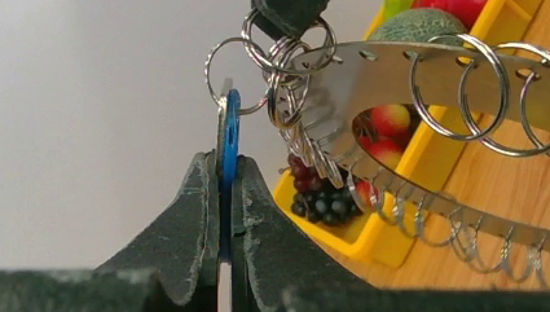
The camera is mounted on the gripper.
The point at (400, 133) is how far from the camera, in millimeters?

596mm.

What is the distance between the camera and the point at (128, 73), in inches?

28in.

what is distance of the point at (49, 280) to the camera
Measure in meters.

0.03m.

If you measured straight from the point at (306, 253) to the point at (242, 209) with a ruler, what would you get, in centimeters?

2cm.

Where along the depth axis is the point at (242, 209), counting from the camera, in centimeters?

11cm.

